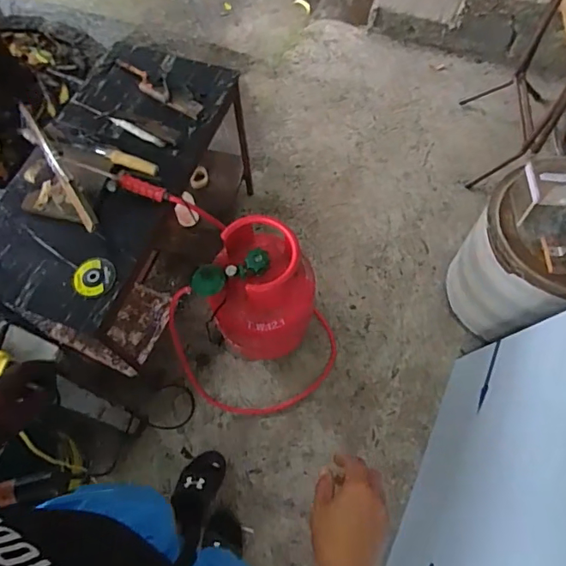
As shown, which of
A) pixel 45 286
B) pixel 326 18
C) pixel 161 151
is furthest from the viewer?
pixel 326 18

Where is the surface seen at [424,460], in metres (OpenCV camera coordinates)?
(0.418, 0.522, 1.486)

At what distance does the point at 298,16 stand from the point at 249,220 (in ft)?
6.052

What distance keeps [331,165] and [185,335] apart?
0.876 metres

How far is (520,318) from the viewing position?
4.526 ft

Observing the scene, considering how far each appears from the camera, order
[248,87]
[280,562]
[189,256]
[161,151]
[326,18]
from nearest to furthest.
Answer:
[161,151]
[280,562]
[189,256]
[248,87]
[326,18]

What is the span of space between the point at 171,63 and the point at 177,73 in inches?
2.29

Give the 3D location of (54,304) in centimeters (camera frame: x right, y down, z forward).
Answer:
(-52.0, 4.9, 109.5)

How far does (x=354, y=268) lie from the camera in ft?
5.743

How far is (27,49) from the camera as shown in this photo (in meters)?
2.042

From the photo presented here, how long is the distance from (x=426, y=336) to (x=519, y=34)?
4.317 ft

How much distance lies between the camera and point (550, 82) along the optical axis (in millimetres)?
2091

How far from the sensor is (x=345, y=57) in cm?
217.7

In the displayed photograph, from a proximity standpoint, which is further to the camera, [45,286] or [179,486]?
[179,486]

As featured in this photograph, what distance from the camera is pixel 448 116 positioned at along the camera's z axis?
2.023 m

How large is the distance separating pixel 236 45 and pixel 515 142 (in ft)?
4.477

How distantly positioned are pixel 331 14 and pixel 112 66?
1.530 m

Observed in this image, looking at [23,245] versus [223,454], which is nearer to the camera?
[23,245]

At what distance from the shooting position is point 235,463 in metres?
1.469

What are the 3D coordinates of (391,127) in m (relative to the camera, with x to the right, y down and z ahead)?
(0.448, -0.645, 2.017)

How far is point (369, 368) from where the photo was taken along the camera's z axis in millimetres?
1602

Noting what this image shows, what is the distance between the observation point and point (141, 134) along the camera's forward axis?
49.22 inches

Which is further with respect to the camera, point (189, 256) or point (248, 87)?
point (248, 87)
